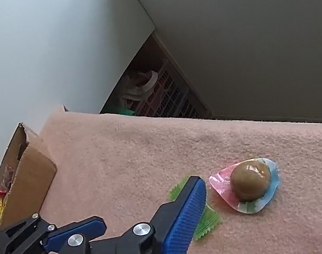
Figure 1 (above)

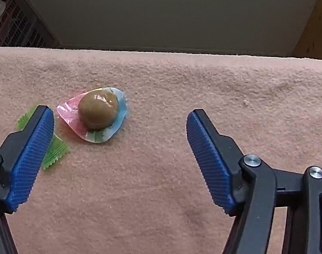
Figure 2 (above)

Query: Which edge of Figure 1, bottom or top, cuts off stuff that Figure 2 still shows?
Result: bottom
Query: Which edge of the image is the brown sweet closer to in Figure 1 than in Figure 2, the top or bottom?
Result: bottom
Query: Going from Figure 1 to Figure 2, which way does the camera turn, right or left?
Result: right
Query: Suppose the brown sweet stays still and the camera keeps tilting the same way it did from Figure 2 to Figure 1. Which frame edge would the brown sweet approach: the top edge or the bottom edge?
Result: the bottom edge
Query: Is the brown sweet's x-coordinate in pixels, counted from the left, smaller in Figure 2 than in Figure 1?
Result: yes
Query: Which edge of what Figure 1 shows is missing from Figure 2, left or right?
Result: left
